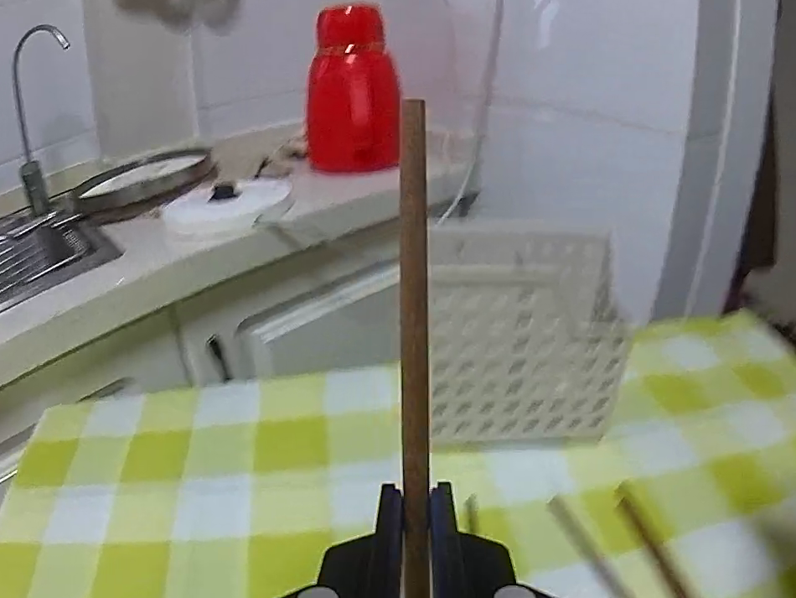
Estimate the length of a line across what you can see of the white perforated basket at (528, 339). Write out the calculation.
Real size ≈ 15.8 cm
Opposite edges: (528, 225), (531, 440)
Size in pixels = √((531 - 528)² + (440 - 225)²) = 215 px
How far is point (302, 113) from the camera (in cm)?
85.5
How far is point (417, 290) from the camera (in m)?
0.113
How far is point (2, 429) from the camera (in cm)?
38.6
